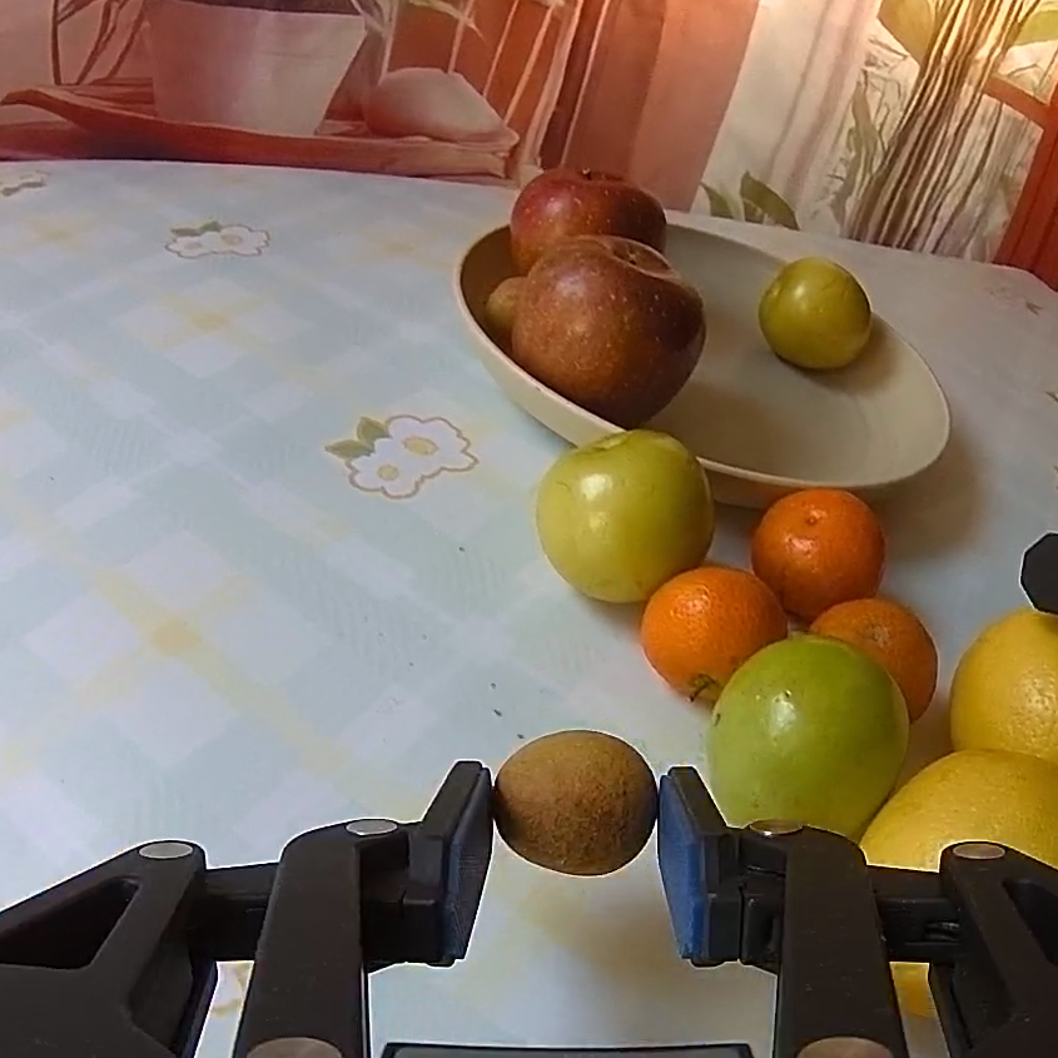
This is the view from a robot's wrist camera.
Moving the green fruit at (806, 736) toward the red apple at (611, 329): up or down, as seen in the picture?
up

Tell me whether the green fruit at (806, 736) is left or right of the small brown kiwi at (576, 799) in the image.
right

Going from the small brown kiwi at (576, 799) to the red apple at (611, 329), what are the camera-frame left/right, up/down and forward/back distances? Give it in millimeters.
right 12, up 105, forward 135

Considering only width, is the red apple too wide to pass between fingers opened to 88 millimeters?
Nope

